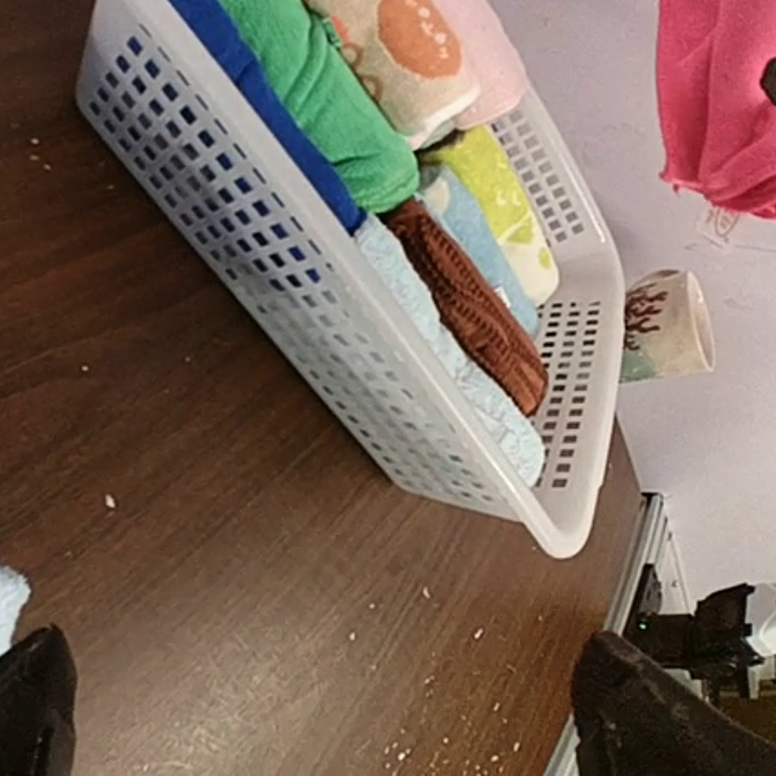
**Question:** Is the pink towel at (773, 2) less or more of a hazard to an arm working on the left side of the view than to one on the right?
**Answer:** Less.

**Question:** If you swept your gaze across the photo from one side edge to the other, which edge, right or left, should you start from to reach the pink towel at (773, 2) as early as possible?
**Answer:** Right.

